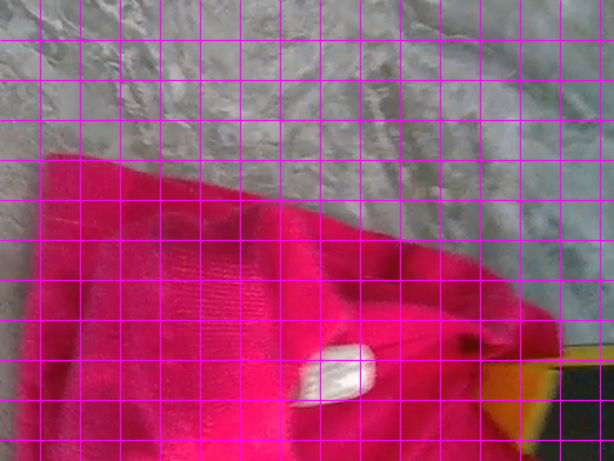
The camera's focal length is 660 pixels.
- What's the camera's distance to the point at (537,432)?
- approximately 258 mm
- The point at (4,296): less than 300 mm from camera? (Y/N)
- Y
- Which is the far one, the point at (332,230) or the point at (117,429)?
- the point at (332,230)
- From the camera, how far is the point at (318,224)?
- approximately 224 mm
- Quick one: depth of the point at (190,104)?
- approximately 194 mm
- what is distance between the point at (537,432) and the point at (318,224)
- approximately 121 mm
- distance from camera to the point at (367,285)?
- approximately 222 mm
